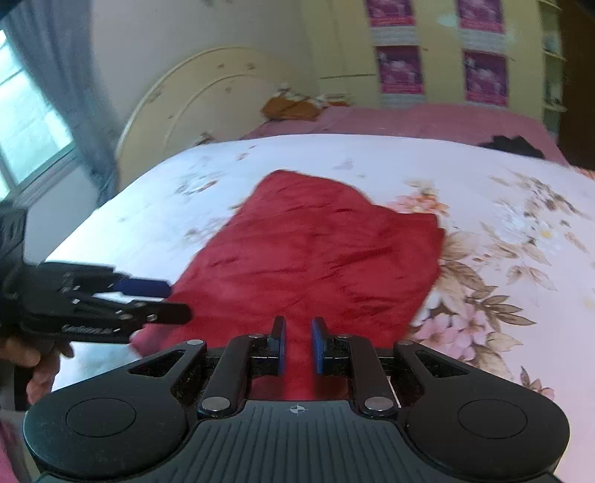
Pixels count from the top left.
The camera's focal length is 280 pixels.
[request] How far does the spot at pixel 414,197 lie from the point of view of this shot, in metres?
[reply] Roughly 0.391 metres.
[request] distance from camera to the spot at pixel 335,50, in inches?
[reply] Roughly 73.3 inches.
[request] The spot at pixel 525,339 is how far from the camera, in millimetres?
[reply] About 195 millimetres.
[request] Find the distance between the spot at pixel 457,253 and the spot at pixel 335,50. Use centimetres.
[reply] Around 234.8 centimetres.
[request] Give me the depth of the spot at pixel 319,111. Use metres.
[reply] That's 1.682 metres.
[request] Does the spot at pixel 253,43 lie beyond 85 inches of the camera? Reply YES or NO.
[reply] NO.
